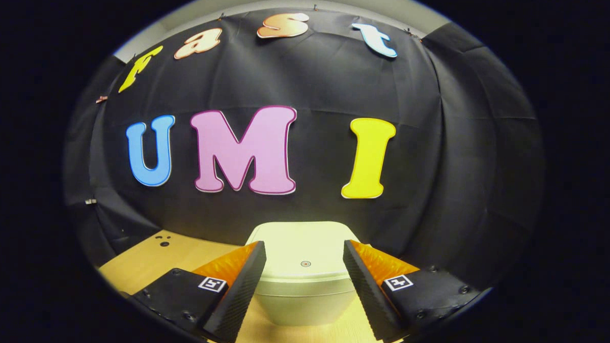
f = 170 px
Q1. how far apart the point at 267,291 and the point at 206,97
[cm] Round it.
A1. About 59 cm apart.

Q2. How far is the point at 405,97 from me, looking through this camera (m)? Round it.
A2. About 0.46 m from the camera.

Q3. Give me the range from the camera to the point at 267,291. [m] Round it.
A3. Around 0.16 m.

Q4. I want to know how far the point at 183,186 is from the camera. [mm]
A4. I'd estimate 486 mm.

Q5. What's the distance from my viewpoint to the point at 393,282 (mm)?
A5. 59 mm, roughly.

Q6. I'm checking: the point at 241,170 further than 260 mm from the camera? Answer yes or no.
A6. Yes.

